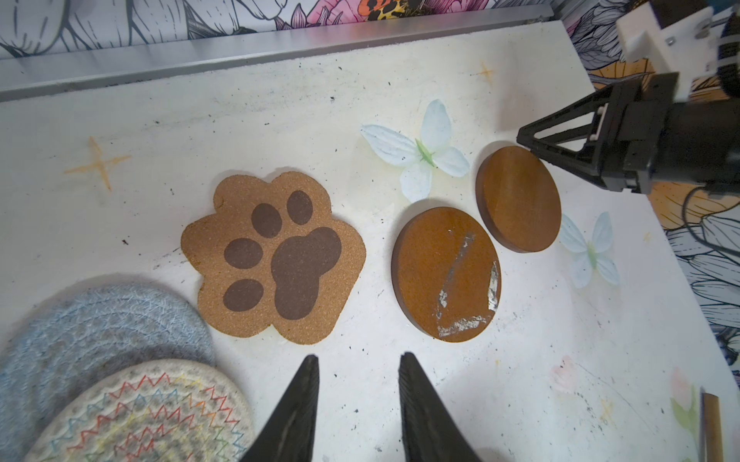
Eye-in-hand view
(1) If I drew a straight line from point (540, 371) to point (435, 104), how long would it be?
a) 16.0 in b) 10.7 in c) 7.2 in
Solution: b
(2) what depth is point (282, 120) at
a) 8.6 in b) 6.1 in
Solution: a
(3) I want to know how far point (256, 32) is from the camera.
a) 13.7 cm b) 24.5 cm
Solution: b
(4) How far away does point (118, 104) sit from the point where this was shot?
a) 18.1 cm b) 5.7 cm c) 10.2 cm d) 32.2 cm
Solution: a
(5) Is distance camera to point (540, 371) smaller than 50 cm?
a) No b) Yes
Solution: b
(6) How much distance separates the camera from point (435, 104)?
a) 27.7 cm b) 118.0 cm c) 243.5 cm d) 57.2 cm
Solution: a
